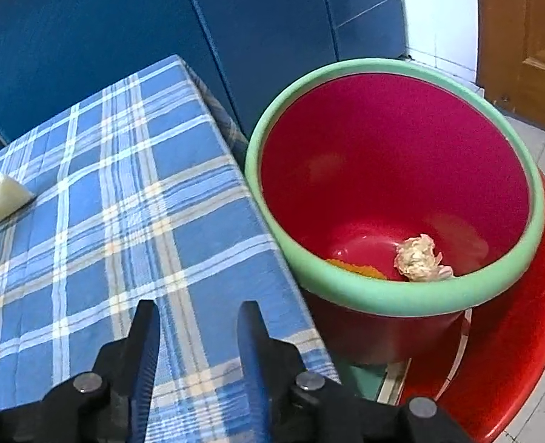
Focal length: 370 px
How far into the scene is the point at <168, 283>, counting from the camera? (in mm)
216 millimetres.
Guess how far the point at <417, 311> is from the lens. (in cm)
19.8 centimetres.
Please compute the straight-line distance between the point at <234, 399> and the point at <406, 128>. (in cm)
31.9 centimetres.
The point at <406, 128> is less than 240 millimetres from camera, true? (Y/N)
N.
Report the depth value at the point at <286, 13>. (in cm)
81.6 centimetres.
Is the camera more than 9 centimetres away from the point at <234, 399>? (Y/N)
Y.
